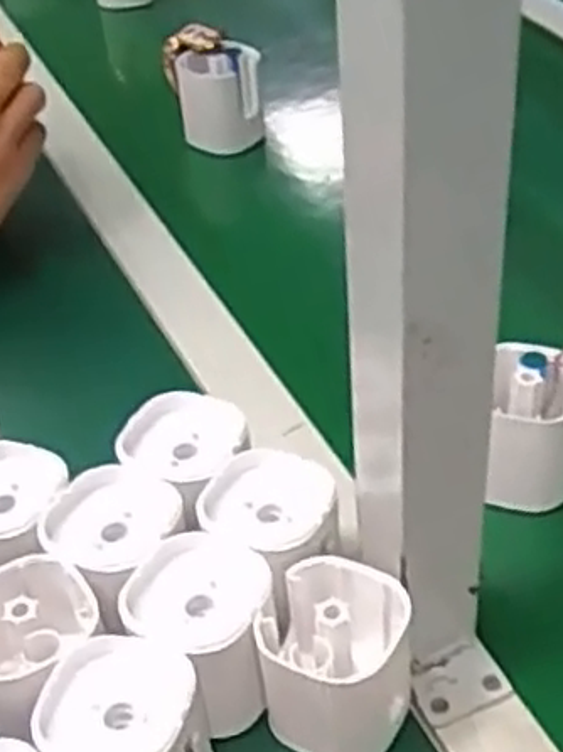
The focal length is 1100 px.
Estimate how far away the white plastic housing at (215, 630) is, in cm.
45.6
